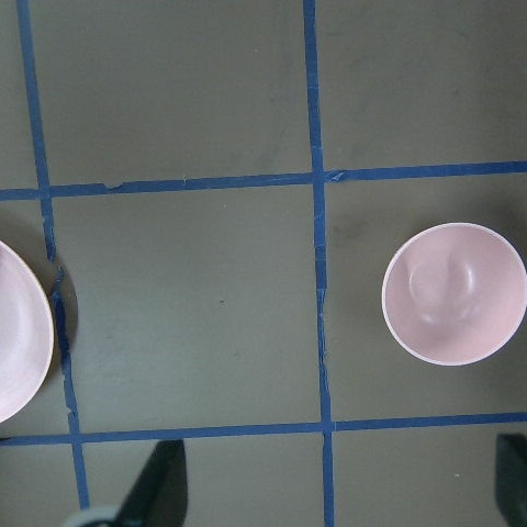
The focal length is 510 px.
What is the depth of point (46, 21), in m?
0.424
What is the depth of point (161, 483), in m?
0.122
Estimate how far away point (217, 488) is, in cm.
49.9
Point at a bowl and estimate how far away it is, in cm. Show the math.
Location: (455, 282)
Edge pixels: (455, 223), (455, 365)
Size in the image = 365 - 223 = 142 px
Actual size: about 11.7 cm
Distance = focal length * actual size / size in the image = 510 * 11.7 / 142 = 42.0 cm
